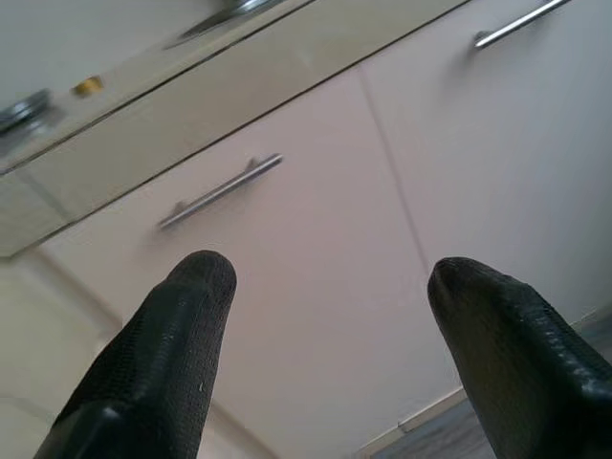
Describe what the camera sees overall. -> Two dark, textured gripper fingers reach in from the bottom of a tilted view of pale cabinets. The cabinet fronts have metal bar handles, and a counter edge with a few blurry objects on it runs across the upper left. A bit of greyish floor shows at the lower right.
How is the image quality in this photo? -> Soft and slightly blurry, with dim lighting.
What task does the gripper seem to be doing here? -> It may be about to open or close a cabinet, but the photo doesn't make the task certain.
What's the z-distance of the surface at (128, 235) from the camera? I need it in cm. Just the number. -> 43.0
The surface at (44, 277) and the slim brushed-metal bar handle @ (221, 189): distance? I need it in cm. Just the number. -> 22.2
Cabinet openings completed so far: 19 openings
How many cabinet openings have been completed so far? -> So far, 19 openings have been completed.
